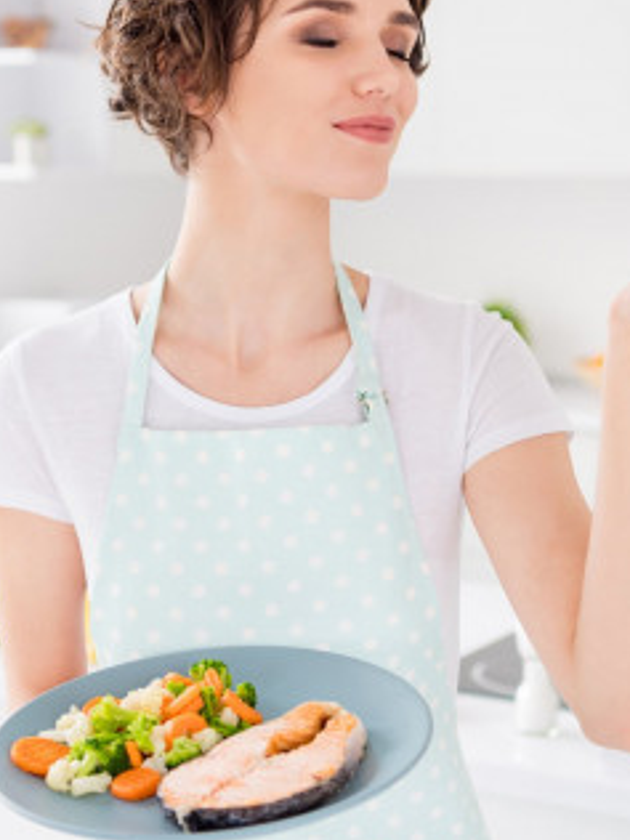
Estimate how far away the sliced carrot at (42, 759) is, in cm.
110.0
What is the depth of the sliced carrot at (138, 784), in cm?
109.9
